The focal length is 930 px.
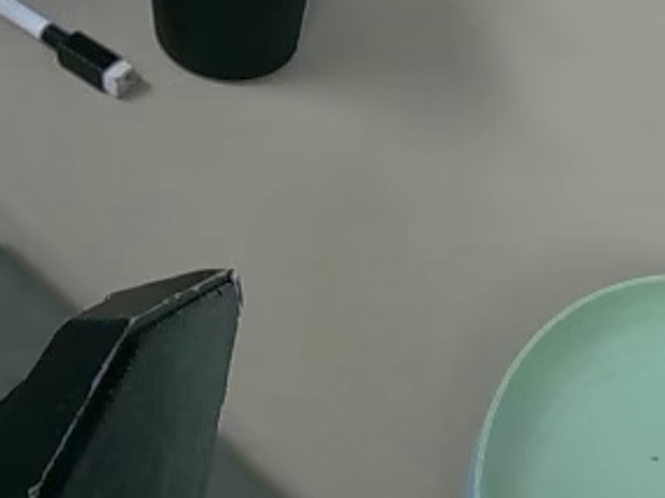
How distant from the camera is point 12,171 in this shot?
1.087 feet

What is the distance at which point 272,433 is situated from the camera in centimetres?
28.1

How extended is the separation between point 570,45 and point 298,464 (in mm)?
252

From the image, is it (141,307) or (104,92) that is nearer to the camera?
(141,307)

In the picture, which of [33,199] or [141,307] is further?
[33,199]

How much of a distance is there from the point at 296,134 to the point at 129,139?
0.062 metres

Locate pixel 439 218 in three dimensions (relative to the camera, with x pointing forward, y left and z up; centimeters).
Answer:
(34.9, -4.1, 1.2)

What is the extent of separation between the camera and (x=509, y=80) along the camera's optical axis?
404 millimetres

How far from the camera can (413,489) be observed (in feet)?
0.917

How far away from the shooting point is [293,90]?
0.379 meters

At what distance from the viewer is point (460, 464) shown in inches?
11.33

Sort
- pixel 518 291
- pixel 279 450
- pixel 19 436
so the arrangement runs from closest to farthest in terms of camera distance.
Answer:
pixel 19 436 → pixel 279 450 → pixel 518 291

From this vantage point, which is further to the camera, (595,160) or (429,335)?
(595,160)

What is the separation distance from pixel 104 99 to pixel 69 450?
30.7 cm

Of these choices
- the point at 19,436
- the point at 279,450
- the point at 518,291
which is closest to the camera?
the point at 19,436

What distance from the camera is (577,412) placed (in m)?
0.295

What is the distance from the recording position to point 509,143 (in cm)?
38.0

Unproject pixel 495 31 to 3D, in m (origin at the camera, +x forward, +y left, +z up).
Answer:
(0.424, -0.076, 0.102)

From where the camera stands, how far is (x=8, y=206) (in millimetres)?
322

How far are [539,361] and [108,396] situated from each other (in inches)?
9.30

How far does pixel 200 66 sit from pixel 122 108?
3.5cm

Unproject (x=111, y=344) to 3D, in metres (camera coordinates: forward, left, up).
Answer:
(0.078, 0.018, -0.008)

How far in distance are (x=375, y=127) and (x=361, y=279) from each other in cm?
7.7
